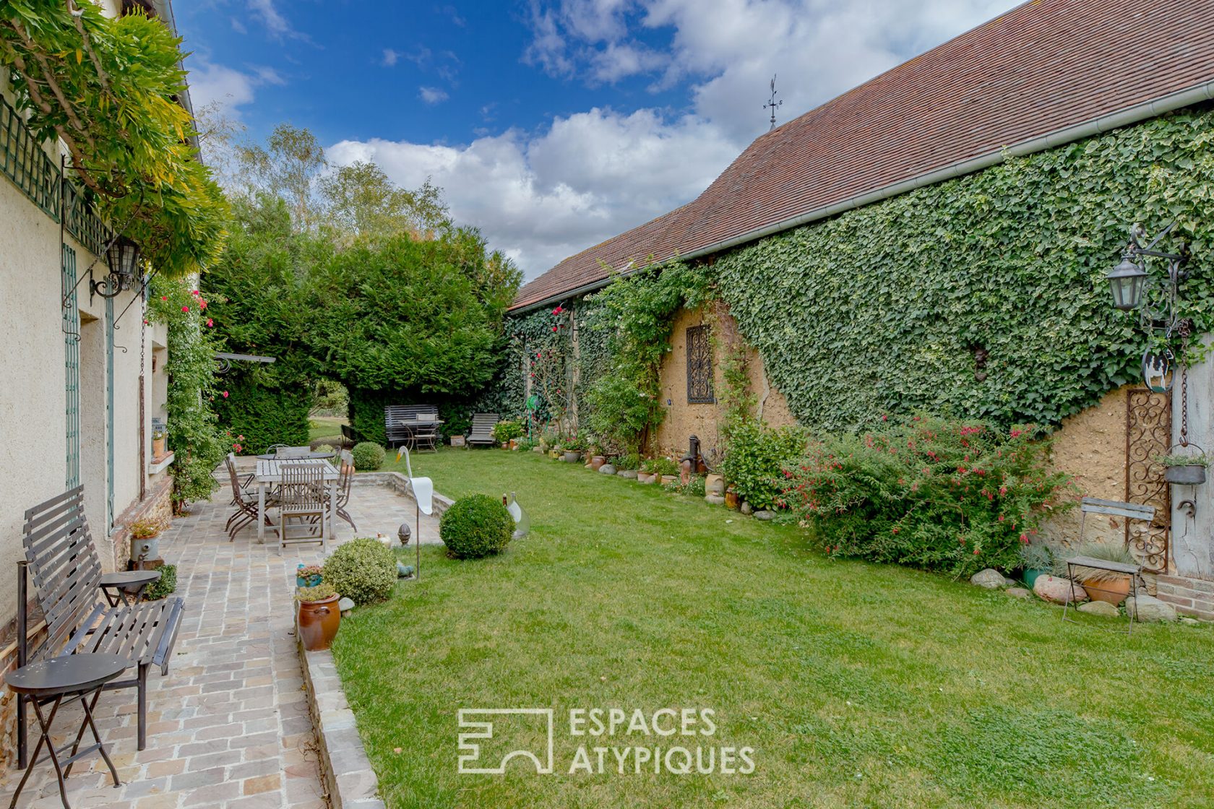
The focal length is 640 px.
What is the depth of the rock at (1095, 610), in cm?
523.4
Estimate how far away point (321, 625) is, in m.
4.29
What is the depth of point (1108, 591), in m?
5.36
